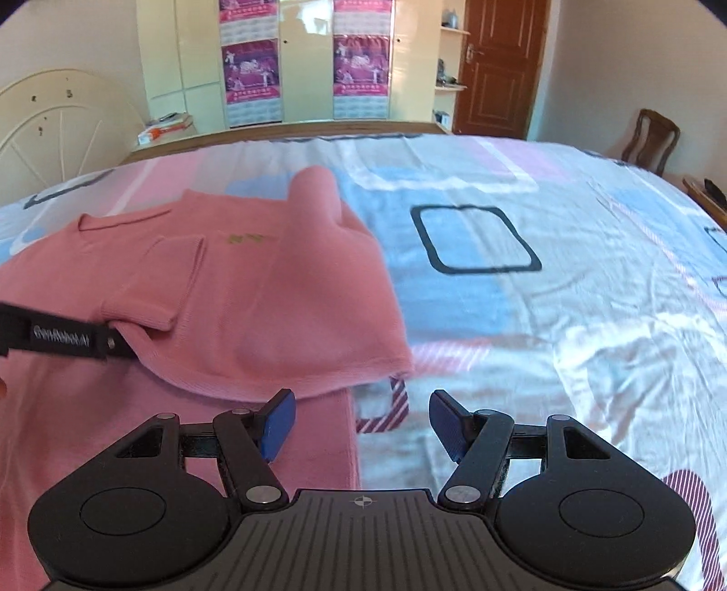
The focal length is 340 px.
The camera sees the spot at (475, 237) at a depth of 303 mm.
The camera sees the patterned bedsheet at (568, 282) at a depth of 262 mm.
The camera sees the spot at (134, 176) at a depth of 429 mm.
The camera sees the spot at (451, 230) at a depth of 309 mm.
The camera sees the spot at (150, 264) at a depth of 244 mm.
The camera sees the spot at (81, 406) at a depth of 165 mm.
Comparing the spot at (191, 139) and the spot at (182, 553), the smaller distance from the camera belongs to the spot at (182, 553).
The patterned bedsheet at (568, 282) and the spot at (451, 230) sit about 121 mm from each other.
